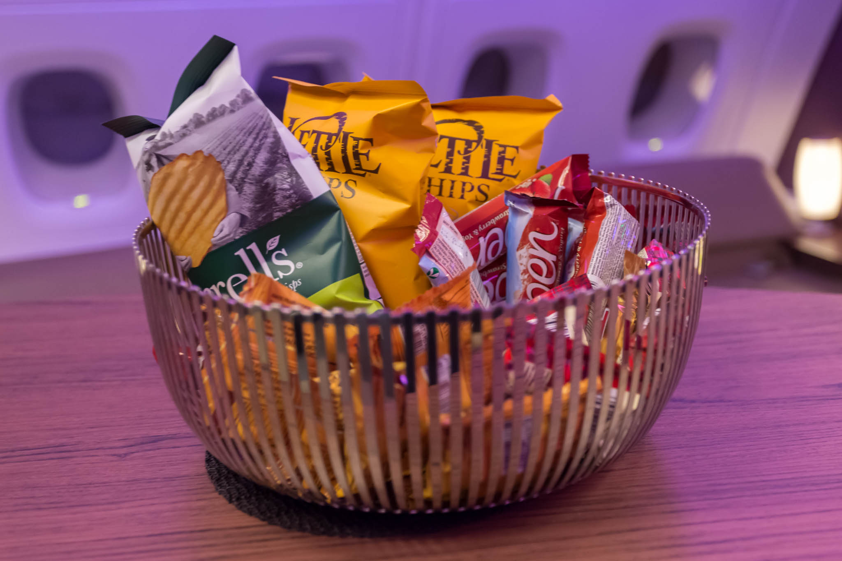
Judging by the image, how wide do you think the red and white snack bar wrapper near (497, 211) is?
1) 3 cm
2) 2 cm

1

From the image, estimate how long the wire snack basket near (433, 377) really is.
1) 179 cm
2) 43 cm
3) 21 cm
4) 88 cm

3

